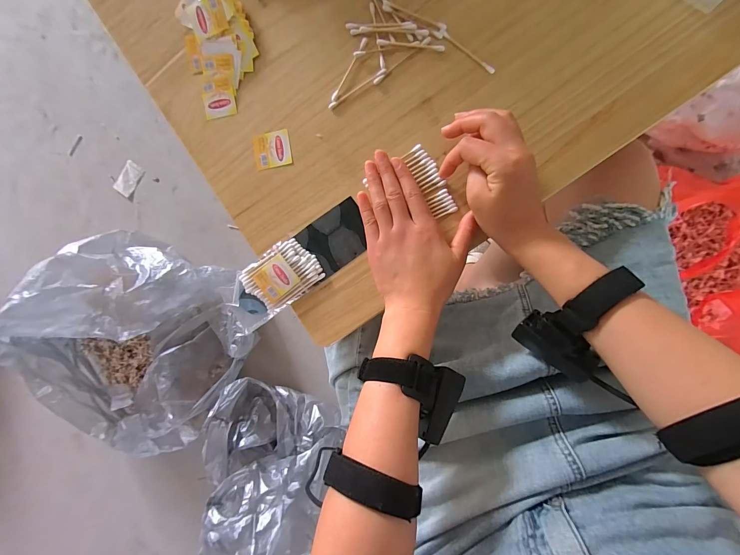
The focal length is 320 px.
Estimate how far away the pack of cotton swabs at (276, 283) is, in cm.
36.5
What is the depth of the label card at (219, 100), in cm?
37.0
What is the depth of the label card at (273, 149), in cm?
36.5
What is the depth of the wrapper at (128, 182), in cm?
98.3
